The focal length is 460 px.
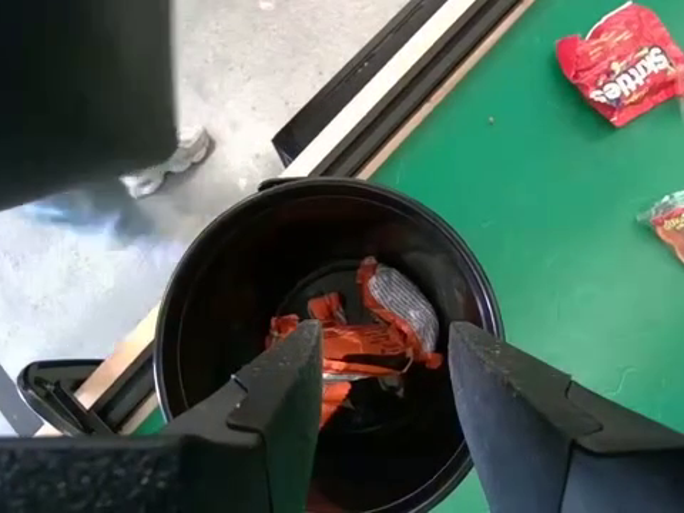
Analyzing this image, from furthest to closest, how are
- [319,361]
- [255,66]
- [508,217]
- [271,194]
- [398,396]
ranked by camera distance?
[255,66] > [508,217] > [398,396] > [271,194] > [319,361]

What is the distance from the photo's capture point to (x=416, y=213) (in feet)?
0.644

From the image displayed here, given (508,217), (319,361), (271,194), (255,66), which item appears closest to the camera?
(319,361)

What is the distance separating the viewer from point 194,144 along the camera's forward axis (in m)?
1.222

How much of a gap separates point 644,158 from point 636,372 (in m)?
0.138

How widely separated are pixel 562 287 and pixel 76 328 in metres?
1.263

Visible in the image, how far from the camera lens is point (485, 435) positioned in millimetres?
84

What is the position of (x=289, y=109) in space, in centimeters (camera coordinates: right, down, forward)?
(-14.0, -39.7, 124.7)

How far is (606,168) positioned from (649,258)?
0.064 meters

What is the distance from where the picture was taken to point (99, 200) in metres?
1.275

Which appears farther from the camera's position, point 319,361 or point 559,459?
point 319,361

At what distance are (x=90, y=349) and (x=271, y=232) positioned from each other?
1.174 m

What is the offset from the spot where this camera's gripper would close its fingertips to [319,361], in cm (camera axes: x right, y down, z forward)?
(-1.6, 0.1, -1.5)

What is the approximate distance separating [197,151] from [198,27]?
0.392 m

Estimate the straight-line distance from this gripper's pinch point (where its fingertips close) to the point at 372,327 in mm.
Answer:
164

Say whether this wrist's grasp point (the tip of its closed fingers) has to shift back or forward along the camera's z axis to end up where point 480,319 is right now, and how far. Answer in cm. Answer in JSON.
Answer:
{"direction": "forward", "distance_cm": 7.9}

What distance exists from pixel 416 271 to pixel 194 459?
0.237 m

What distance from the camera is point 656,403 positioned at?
0.273 metres

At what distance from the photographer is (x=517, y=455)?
72 mm

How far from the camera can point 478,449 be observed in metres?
0.088

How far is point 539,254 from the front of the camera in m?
0.298

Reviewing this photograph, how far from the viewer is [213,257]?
215mm

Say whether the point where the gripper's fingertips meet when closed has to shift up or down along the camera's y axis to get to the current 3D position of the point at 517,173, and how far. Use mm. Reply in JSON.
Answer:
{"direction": "up", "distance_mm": 76}

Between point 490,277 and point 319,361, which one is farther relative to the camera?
point 490,277

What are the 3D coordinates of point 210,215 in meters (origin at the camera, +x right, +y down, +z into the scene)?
(-0.348, -0.107, 1.223)

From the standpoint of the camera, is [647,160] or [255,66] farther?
[255,66]

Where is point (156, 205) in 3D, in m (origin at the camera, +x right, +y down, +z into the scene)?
(-0.502, -0.136, 1.249)
